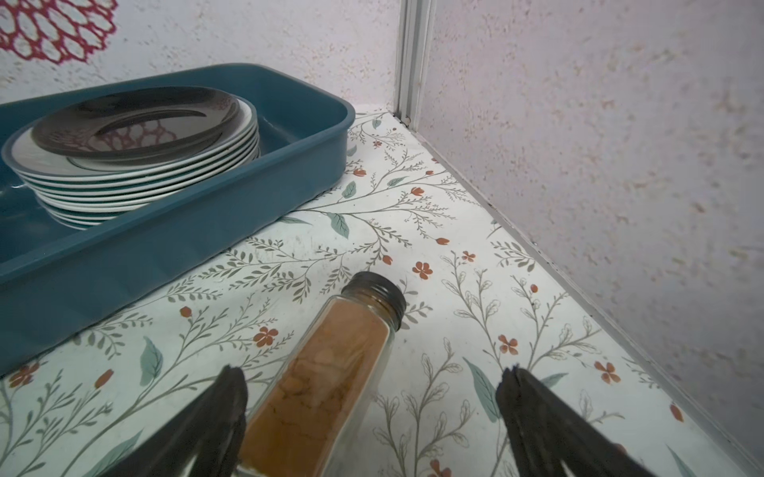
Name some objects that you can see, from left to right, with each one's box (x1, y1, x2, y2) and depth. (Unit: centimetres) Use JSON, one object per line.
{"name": "blue plastic tray", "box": [0, 64, 355, 374], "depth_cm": 19.3}
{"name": "white plate", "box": [19, 126, 259, 196], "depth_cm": 19.5}
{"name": "white plate", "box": [22, 135, 259, 198], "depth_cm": 21.7}
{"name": "white plate", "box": [27, 142, 258, 203], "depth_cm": 20.8}
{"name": "black plate", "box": [31, 87, 238, 159], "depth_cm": 26.0}
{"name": "white plate", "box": [32, 148, 253, 207], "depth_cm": 20.4}
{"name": "white plate", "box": [37, 148, 259, 213], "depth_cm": 20.3}
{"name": "white plate", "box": [39, 201, 119, 225], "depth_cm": 20.5}
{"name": "glass spice jar", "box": [238, 271, 406, 477], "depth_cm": 11.7}

